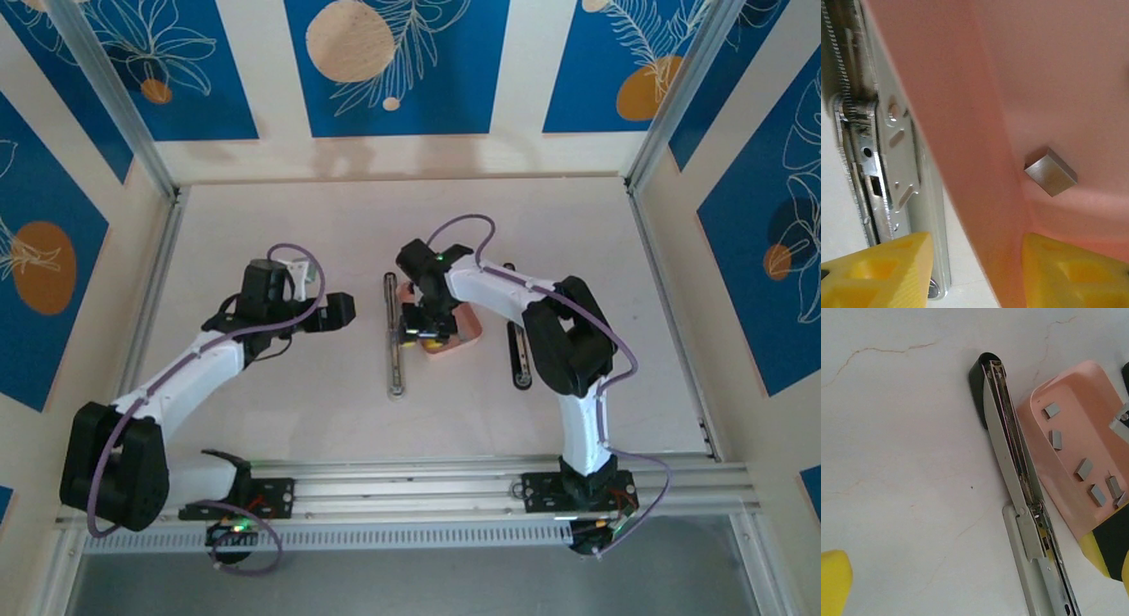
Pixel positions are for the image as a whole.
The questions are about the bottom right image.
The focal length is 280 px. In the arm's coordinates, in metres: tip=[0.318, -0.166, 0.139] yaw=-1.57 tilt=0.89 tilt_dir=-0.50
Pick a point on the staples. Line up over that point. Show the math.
Staples: pixel (1082, 468)
Spot straight below the gripper: (900, 556)
Gap right in the picture ≈ 0.188 m
Gap up in the picture ≈ 0.087 m
Picture right, in the arm's axes = (cos(yaw), sin(yaw)) = (cos(-1.57), sin(-1.57)) = (0.001, -1.000)
Picture up, in the arm's axes = (-sin(yaw), cos(yaw)) = (1.000, 0.001)
Move = gap right × picture right + gap up × picture up = 0.188 × (0.001, -1.000) + 0.087 × (1.000, 0.001) = (0.087, -0.188) m
Goal = tip + move = (0.318, -0.166) + (0.087, -0.188) = (0.405, -0.354) m
Length of the move = √(0.087² + (-0.188)²) = 0.207 m
Lined up already (within 0.02 m)? 0.207 ≥ 0.02, so no
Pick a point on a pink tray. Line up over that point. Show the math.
Pink tray: pixel (1093, 412)
Spot straight below the gripper: (900, 556)
Gap right in the picture ≈ 0.210 m
Gap up in the picture ≈ 0.157 m
Picture right, in the arm's axes = (cos(yaw), sin(yaw)) = (cos(-1.57), sin(-1.57)) = (0.001, -1.000)
Picture up, in the arm's axes = (-sin(yaw), cos(yaw)) = (1.000, 0.001)
Move = gap right × picture right + gap up × picture up = 0.210 × (0.001, -1.000) + 0.157 × (1.000, 0.001) = (0.157, -0.210) m
Goal = tip + move = (0.318, -0.166) + (0.157, -0.210) = (0.475, -0.376) m
Length of the move = √(0.157² + (-0.210)²) = 0.262 m
Lined up already (within 0.02 m)? 0.262 ≥ 0.02, so no
